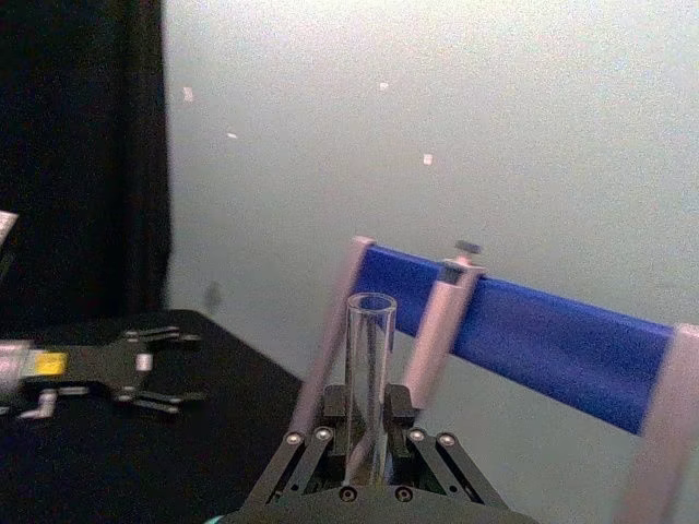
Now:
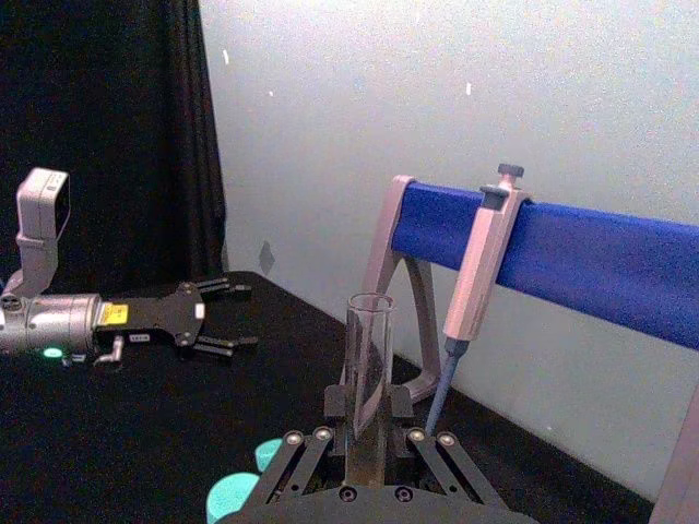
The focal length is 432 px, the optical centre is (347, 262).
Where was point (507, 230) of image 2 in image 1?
[462, 302]
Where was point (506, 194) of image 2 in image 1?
[463, 270]
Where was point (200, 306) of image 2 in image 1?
[144, 356]
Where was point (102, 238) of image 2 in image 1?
[32, 267]
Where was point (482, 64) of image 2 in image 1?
[440, 140]
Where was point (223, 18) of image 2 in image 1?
[187, 57]
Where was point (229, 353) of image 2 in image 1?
[174, 410]
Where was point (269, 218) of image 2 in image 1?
[219, 258]
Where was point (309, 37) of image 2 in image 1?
[275, 90]
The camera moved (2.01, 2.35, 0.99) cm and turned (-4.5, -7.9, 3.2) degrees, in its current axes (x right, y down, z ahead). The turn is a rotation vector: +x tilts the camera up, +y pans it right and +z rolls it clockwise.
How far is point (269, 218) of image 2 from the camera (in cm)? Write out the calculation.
Match in image 1: (219, 258)
Lens distortion: small
With the camera's turn undone = (219, 258) rotated by (4.5, 7.9, -3.2) degrees = (280, 230)
Shift in y = 230 - 218 = 12 px
Pixels from centre = 230 - 262 = -32 px
Depth = (focal length * move down - pixels from centre * move ahead) / shift = (432 * 2.35 - (-32) * 0.99) / 12 = (1015.2 - (-31.68)) / 12 = 1046.88 / 12 = 87.2 cm
